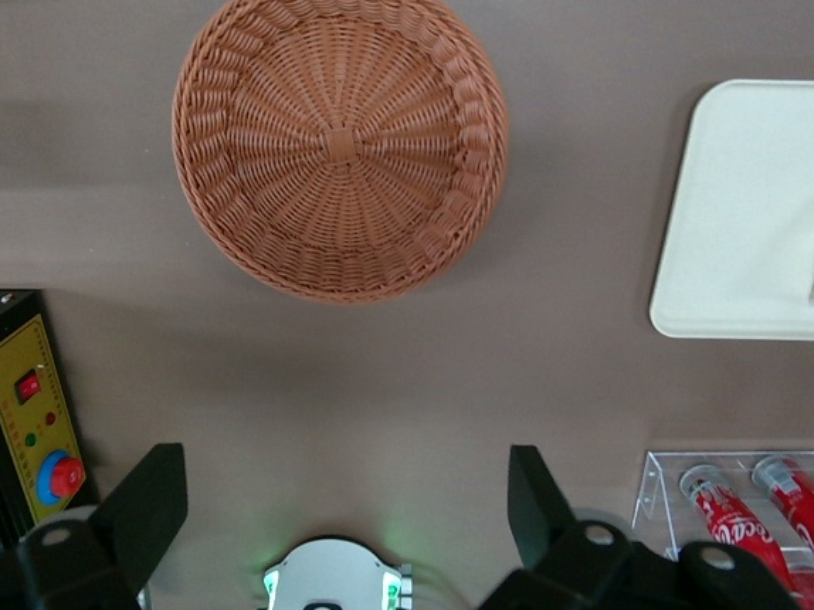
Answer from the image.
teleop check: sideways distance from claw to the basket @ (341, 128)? For the basket @ (341, 128): 3.4 cm left.
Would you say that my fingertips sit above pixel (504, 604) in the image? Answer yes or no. Yes.
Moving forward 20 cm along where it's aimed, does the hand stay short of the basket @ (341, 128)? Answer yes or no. Yes.
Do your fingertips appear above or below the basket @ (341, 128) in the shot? The fingertips appear below the basket @ (341, 128) in the shot.
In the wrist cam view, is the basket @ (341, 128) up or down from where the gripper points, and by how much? Estimate: 13.1 cm up.
